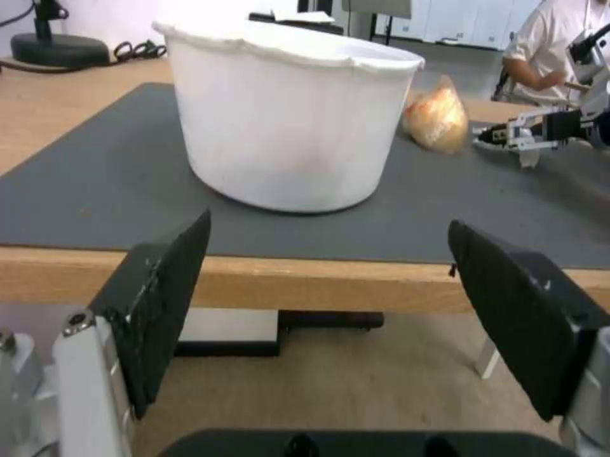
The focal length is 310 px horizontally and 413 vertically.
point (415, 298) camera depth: 23.6cm
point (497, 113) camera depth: 69.7cm
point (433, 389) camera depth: 114.8cm
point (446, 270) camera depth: 23.6cm
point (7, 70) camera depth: 48.3cm
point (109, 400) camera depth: 6.2cm
